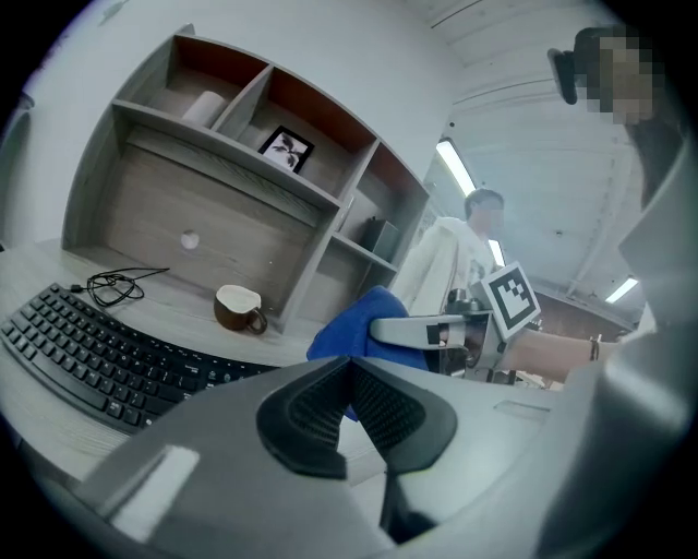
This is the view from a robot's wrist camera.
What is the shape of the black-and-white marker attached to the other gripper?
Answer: The marker is square.
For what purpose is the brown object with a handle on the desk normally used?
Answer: Holding drinks
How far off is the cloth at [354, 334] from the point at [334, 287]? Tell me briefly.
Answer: approx 386 mm
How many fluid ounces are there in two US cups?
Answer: There are 16 US fluid ounces in two US cups.
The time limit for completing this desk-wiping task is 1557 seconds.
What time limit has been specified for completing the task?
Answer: 1557 seconds
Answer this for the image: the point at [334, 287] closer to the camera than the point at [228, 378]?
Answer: no
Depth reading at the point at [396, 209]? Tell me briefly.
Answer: Roughly 579 mm from the viewpoint.
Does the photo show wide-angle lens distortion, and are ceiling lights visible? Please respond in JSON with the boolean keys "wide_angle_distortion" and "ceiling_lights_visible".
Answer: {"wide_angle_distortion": true, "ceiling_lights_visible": true}
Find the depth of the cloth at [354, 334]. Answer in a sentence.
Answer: That's 182 mm.
